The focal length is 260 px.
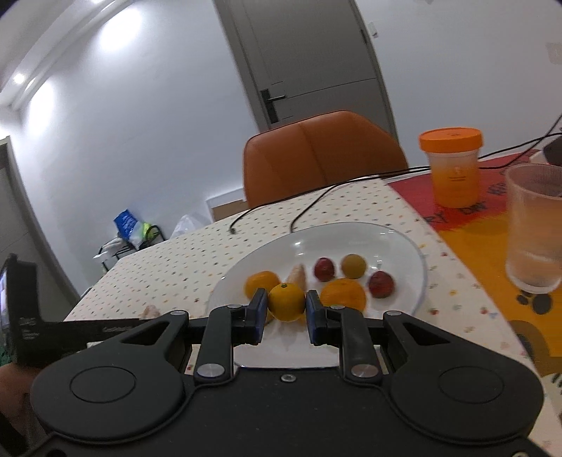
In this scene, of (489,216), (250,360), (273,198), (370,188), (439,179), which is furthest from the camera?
(273,198)

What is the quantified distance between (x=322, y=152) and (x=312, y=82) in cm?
102.5

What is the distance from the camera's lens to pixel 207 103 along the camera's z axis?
1.524 meters

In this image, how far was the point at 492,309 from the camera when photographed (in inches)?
6.38

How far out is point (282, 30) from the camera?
1.301 meters

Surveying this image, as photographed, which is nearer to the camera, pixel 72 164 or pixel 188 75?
pixel 188 75

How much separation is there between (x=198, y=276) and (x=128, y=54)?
6.427 feet

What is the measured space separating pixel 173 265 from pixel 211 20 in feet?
5.565

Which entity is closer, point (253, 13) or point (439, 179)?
point (439, 179)

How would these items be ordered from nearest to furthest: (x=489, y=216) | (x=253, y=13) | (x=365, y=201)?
(x=489, y=216), (x=365, y=201), (x=253, y=13)

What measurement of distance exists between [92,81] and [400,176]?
7.430 ft

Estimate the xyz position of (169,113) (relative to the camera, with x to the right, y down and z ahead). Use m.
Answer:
(-0.816, -0.828, 1.539)

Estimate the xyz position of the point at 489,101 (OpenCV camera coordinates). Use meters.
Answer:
(0.740, -0.492, 0.669)

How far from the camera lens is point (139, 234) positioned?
175.5 centimetres

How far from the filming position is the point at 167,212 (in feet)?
6.050

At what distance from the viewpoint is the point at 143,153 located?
1.655m

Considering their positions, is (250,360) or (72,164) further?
(72,164)

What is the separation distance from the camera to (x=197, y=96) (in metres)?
1.499

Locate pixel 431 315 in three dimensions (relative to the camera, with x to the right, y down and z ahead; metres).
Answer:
(0.119, 0.068, 0.190)

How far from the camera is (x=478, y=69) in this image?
640mm

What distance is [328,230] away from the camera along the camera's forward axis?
31.3 centimetres

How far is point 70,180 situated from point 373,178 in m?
2.484

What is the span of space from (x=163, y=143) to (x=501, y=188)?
1.880 meters
